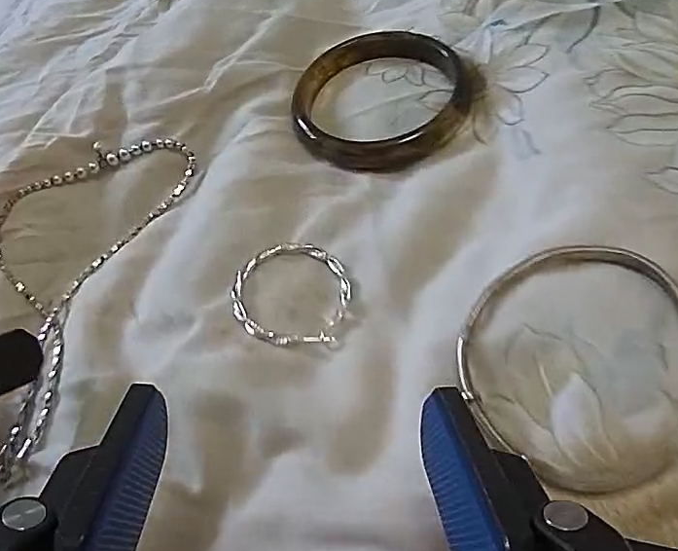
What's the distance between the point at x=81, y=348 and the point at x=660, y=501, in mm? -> Roughly 193 millimeters.
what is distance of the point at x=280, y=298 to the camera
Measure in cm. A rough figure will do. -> Roughly 20 centimeters.
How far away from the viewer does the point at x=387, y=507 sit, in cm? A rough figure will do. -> Roughly 15 centimeters.
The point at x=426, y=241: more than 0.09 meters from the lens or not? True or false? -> True.
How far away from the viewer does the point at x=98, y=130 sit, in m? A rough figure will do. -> Roughly 0.26 meters.
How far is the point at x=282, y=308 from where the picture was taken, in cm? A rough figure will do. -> Roughly 19 centimeters.
